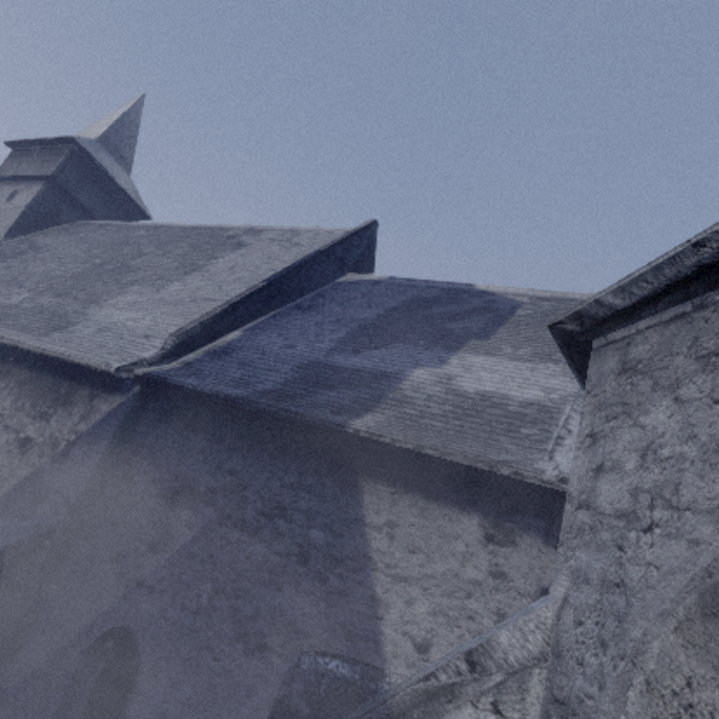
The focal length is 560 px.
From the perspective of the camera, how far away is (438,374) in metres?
7.94

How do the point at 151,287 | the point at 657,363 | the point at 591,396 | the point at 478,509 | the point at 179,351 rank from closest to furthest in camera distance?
the point at 657,363 < the point at 591,396 < the point at 478,509 < the point at 179,351 < the point at 151,287

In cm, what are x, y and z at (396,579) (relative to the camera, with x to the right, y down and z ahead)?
(36, 227, 603)

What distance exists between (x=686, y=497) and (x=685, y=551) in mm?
200

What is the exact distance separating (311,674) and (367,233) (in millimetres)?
11869

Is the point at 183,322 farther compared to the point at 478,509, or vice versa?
the point at 183,322

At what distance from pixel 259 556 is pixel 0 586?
11.5 ft

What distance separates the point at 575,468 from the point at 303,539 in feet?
14.3

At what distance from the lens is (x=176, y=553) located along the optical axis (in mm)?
7175

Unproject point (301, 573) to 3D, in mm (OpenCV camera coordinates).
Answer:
(-689, 2396, 6440)

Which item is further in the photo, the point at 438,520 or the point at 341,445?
the point at 341,445

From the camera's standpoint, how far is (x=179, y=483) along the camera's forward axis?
301 inches

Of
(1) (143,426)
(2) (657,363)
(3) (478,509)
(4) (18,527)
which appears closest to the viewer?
(2) (657,363)

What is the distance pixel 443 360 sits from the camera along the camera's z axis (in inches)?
329

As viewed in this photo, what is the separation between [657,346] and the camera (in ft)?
8.90

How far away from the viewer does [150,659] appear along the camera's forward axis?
666 centimetres

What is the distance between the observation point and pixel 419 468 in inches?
255

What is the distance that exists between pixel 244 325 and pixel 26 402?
3.91 meters

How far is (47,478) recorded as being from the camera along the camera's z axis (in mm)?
8161

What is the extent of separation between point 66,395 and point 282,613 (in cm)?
521

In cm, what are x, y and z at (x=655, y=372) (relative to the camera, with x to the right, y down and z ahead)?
(134, 5, 265)

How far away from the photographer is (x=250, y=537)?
688 centimetres

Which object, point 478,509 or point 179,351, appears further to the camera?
point 179,351
